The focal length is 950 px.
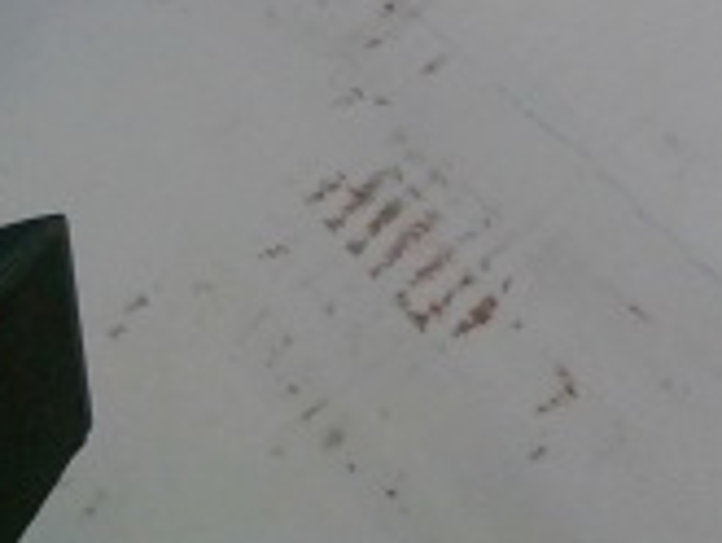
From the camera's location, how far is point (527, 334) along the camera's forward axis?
28.1 cm

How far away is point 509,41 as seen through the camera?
1.076ft

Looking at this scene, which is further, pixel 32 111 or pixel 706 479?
pixel 32 111

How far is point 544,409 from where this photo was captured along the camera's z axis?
0.886 ft

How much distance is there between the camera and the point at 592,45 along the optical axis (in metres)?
0.323

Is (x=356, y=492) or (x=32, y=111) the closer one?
(x=356, y=492)

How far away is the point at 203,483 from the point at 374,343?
0.202ft

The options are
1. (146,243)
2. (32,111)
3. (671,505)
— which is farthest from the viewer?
(32,111)

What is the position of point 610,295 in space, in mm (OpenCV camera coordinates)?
(76, 7, 282)

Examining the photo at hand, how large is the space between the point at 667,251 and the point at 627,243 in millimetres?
12

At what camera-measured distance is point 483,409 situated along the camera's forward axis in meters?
0.273

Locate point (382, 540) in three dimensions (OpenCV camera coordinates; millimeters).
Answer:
(7, 72, 262)

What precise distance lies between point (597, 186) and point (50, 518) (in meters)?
0.188

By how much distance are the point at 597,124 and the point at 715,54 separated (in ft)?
0.168

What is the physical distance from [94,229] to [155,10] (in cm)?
9.3

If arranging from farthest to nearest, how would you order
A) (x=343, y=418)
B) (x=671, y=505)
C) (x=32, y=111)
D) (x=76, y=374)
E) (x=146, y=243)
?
(x=32, y=111), (x=146, y=243), (x=343, y=418), (x=671, y=505), (x=76, y=374)

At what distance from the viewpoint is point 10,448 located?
0.084 meters

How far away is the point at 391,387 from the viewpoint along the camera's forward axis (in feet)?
0.917

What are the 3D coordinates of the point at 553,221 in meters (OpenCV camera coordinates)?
(0.061, -0.016, 0.296)

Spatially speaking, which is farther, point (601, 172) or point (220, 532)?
point (601, 172)

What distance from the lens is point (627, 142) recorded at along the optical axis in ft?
0.997

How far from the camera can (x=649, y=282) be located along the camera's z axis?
0.925 feet

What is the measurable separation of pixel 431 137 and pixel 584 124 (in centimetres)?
5.1
